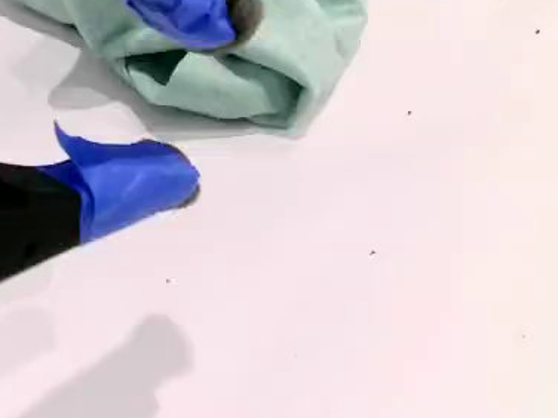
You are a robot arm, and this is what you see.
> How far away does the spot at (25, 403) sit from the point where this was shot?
10.8 cm
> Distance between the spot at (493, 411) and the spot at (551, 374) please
1.5 cm
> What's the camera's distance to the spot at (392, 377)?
11.5 cm
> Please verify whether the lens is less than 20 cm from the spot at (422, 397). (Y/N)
Y
